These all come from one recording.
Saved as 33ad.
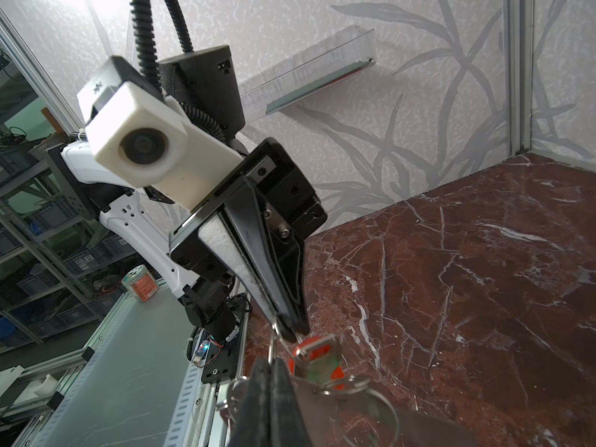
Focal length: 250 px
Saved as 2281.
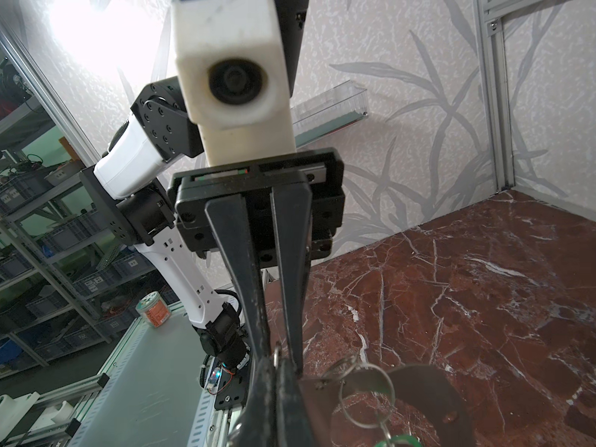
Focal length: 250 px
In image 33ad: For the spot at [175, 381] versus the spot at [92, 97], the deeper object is the spot at [175, 381].
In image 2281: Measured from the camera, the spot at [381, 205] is 78.8 centimeters away.
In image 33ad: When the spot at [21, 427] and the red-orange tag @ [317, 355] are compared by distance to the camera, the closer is the red-orange tag @ [317, 355].
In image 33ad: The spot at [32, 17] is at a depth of 50.4 centimeters.
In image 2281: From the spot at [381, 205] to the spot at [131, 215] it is 65.7 centimeters.
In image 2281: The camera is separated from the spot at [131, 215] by 36.9 centimeters.
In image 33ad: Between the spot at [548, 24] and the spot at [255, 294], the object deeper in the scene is the spot at [548, 24].
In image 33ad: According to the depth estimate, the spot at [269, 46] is 58.2 centimeters from the camera.
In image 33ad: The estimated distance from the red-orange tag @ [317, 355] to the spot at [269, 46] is 64.7 centimeters.
